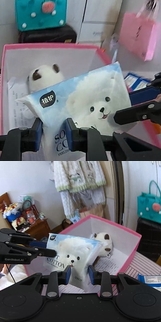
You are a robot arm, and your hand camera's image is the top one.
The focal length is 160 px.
Of the teal handbag seen at (40, 12) and the pink box seen at (49, 47), the lower depth value goes to the pink box.
The distance between the lens and the surface at (141, 27) is 989 millimeters.
Out of the surface at (92, 50) and the surface at (15, 137), closest to the camera is the surface at (15, 137).
